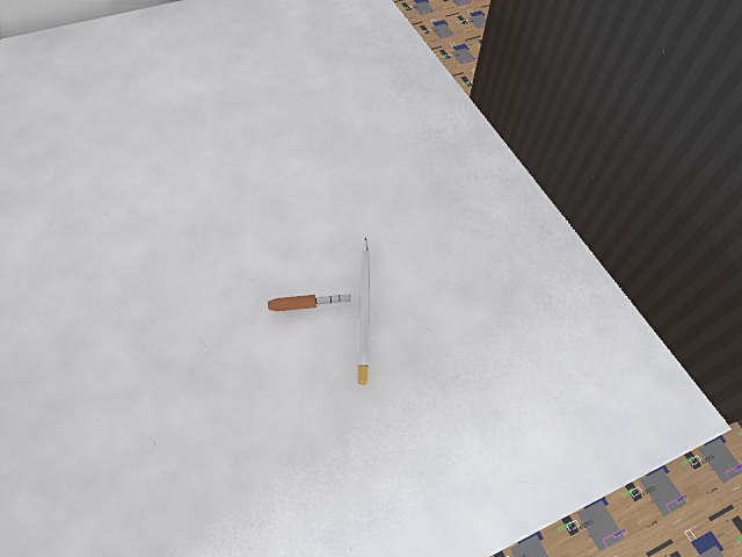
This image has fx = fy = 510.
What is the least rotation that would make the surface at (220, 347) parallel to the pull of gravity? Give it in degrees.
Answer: 90
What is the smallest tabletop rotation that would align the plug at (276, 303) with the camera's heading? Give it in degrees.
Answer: 82
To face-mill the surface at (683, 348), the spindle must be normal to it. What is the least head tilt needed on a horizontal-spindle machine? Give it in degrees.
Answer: 0
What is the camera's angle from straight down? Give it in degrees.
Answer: 31
